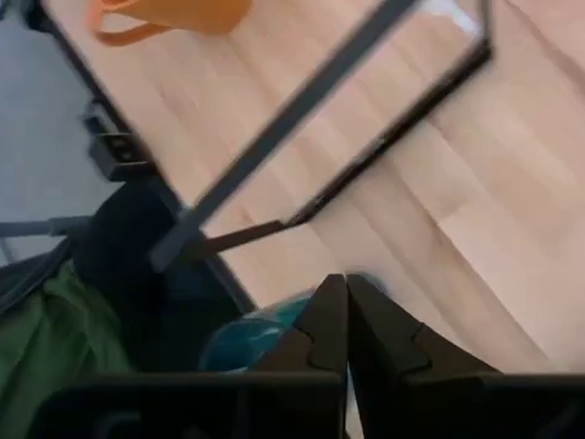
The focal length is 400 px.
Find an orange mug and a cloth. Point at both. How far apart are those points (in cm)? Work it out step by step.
Orange mug: pixel (211, 17), depth: about 30.3 cm
Cloth: pixel (54, 343), depth: about 65.4 cm
Gap across the image: about 50.5 cm
Depth gap = 65.4 - 30.3 = 35.1 cm
Distance = sqrt(gap across the image^2 + depth gap^2) = sqrt(50.5^2 + 35.1^2) = 61.5 cm
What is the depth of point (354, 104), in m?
0.288
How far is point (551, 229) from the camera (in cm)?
28.2
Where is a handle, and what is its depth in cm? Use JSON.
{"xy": [113, 38], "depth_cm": 29.6}
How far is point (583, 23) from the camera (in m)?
0.258
